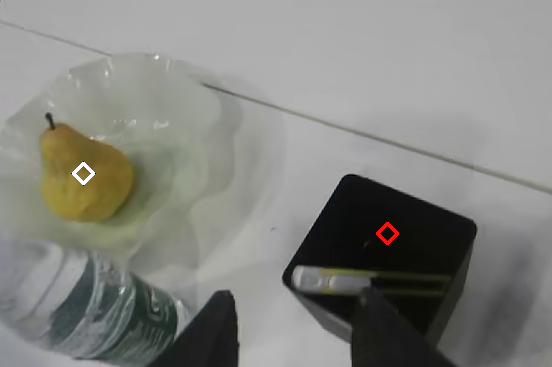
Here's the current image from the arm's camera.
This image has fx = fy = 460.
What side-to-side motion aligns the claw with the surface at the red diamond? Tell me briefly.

Close to 5.3 cm right.

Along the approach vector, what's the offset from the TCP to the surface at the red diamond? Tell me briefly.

Something like 11.3 cm.

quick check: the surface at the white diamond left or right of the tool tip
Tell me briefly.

Easy: left.

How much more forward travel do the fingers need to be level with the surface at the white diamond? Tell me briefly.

Roughly 25.6 cm ahead of the tips.

